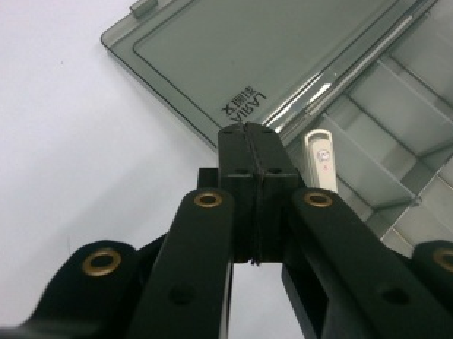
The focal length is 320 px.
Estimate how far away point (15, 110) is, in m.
0.204
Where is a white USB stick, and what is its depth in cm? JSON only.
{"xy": [317, 139], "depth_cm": 16.6}
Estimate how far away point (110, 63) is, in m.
0.216
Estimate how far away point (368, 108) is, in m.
0.208
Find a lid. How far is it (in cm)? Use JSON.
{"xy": [240, 51], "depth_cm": 22.1}
